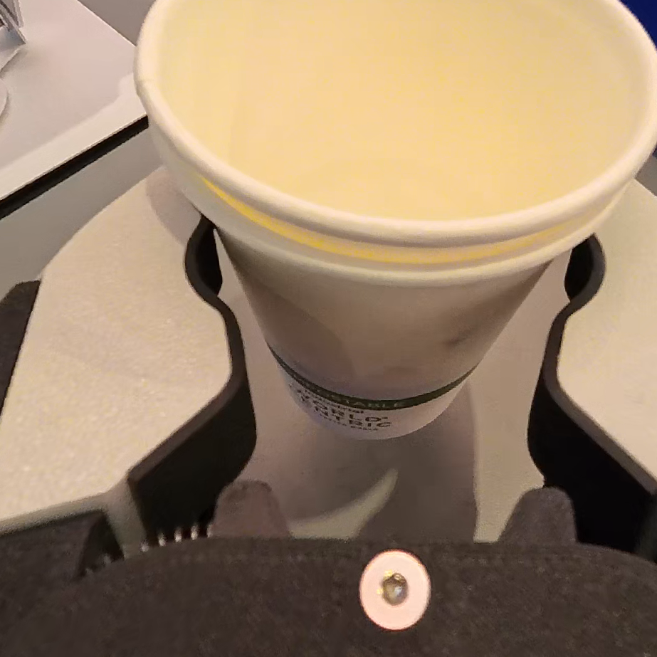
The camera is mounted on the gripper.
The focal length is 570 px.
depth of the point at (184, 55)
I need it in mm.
99mm
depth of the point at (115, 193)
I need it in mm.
293mm
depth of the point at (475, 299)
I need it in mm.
90mm
